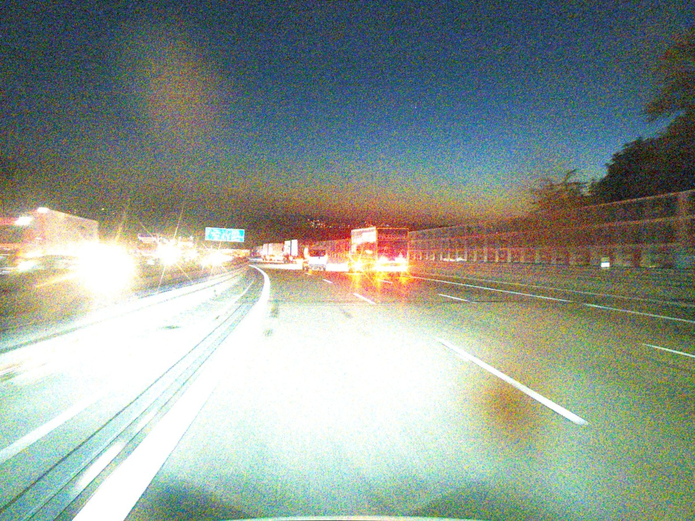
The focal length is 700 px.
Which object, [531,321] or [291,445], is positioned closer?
[291,445]

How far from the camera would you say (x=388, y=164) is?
175 feet

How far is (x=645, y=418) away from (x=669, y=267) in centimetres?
2773

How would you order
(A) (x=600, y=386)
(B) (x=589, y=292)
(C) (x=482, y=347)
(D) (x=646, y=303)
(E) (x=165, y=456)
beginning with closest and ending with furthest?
(E) (x=165, y=456) → (A) (x=600, y=386) → (C) (x=482, y=347) → (D) (x=646, y=303) → (B) (x=589, y=292)

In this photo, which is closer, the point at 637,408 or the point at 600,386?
the point at 637,408

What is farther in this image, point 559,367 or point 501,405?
point 559,367

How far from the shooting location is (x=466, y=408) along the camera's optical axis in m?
7.57

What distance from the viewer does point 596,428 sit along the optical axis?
21.8ft

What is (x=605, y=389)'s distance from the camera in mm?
8606

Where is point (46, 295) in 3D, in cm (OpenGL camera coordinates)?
(-305, -34, -702)

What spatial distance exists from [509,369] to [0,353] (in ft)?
22.2

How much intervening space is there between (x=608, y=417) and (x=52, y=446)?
5.23 metres

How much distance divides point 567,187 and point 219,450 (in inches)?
2021

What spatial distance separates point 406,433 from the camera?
6.34 meters

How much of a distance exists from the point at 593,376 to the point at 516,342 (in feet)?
13.3

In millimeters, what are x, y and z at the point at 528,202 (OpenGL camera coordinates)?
(13441, 4089, -52607)

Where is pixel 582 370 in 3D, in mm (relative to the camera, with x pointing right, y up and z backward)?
(3364, -1499, -10176)

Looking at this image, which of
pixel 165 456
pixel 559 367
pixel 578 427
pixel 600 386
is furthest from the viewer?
pixel 559 367

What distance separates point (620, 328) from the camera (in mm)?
16734

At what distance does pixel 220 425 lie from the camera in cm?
673

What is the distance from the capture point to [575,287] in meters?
37.3

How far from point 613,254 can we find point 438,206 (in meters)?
19.3

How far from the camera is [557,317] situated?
65.1 ft
